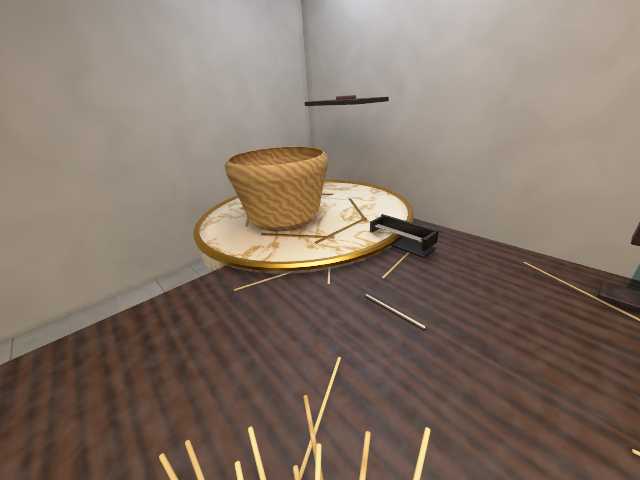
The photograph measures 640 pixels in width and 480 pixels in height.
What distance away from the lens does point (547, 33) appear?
4.793 feet

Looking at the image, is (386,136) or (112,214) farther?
(386,136)

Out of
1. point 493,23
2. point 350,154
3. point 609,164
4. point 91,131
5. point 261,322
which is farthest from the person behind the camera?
point 350,154

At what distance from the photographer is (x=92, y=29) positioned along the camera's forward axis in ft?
5.527

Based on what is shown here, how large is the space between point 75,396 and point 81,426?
0.329 ft

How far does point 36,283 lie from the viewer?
1867 mm

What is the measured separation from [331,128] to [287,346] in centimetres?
250.1

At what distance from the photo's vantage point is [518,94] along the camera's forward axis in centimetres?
163.6

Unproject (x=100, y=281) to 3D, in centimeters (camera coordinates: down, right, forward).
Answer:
(32.1, -169.5, 211.8)

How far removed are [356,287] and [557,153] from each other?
5.106 feet

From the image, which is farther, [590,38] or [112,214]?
[112,214]

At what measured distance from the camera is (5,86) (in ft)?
5.005

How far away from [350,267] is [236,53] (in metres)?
2.201

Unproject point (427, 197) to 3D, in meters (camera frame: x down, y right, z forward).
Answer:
(-0.356, 0.902, 2.300)

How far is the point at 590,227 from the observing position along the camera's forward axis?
1612 millimetres

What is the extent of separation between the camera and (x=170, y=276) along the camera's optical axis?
242.4 centimetres

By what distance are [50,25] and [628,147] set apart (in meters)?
3.206

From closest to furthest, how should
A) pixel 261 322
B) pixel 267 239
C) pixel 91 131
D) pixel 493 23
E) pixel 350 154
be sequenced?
pixel 261 322, pixel 267 239, pixel 493 23, pixel 91 131, pixel 350 154

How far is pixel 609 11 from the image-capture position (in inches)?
50.78

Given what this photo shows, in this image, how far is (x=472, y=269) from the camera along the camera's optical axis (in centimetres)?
103.7

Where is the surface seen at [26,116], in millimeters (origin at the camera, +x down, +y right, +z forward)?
(-725, -1724, 1611)

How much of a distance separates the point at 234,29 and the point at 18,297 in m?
2.498

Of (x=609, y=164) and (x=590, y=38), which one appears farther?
(x=609, y=164)
